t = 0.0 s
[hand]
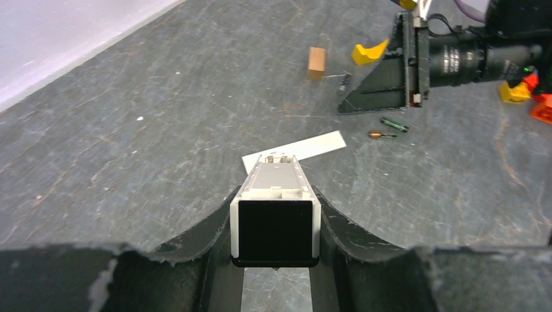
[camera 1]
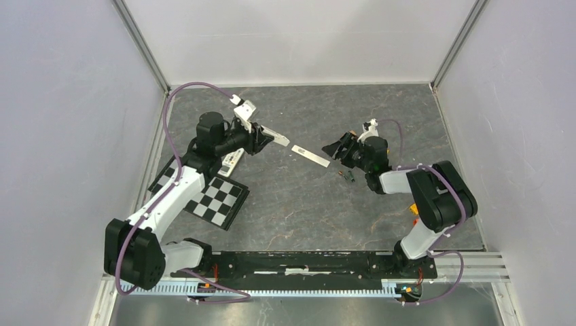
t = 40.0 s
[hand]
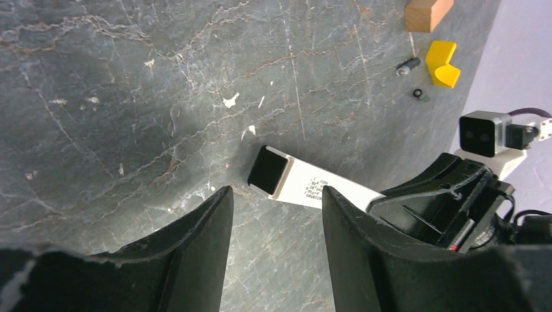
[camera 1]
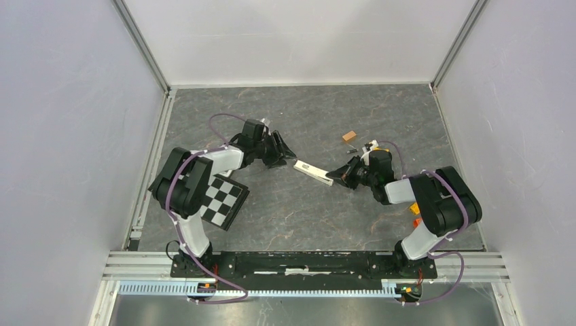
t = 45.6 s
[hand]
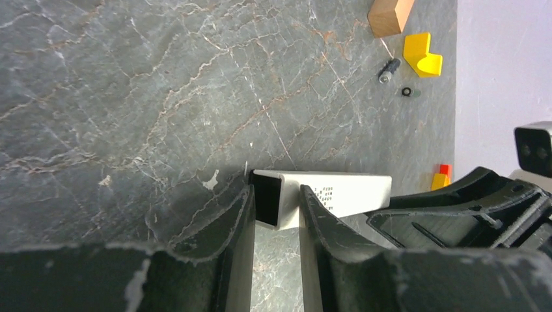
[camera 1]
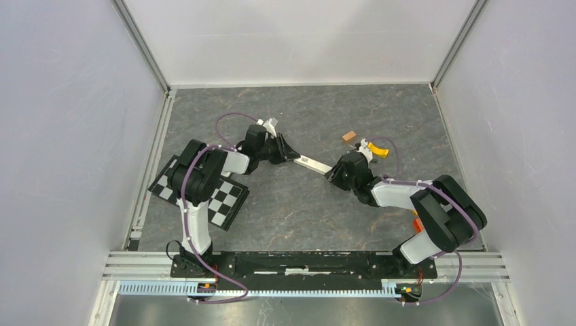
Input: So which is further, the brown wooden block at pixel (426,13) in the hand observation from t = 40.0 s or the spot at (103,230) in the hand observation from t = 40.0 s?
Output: brown wooden block at pixel (426,13) in the hand observation from t = 40.0 s
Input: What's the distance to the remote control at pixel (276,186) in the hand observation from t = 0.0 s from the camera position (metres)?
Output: 0.111
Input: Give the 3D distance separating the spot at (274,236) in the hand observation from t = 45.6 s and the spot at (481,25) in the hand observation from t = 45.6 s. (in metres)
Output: 0.616
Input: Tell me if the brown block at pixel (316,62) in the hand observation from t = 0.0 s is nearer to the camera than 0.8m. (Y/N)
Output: Y.
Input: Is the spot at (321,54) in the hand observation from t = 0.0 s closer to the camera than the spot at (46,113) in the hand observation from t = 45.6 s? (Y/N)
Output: N.
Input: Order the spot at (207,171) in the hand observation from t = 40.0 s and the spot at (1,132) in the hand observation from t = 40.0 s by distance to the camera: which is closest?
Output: spot at (1,132) in the hand observation from t = 40.0 s
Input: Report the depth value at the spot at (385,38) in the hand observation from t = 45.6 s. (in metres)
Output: 0.278
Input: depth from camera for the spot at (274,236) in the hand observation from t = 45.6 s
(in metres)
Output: 0.175
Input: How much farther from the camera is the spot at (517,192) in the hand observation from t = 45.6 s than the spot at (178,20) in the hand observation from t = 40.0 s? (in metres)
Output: 0.088
